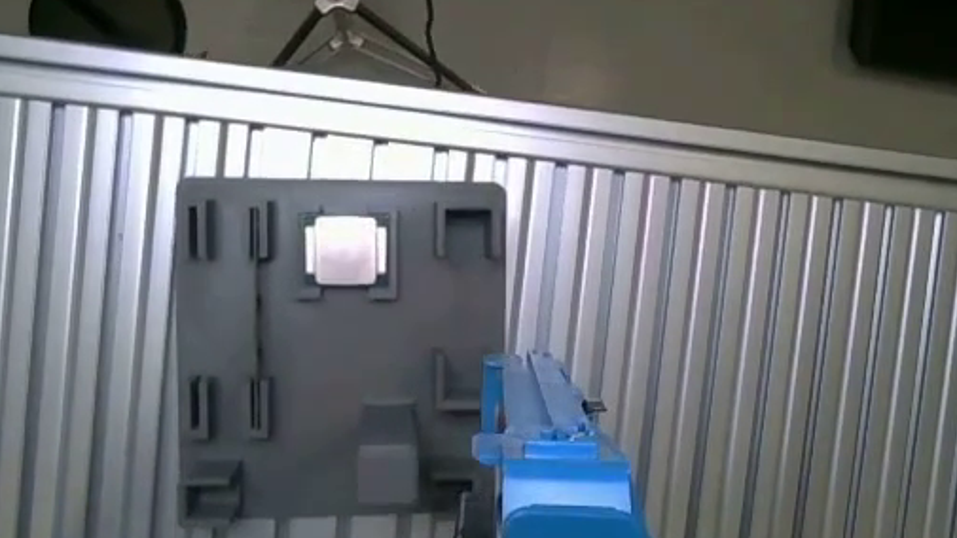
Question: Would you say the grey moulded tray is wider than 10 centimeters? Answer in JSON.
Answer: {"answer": true}

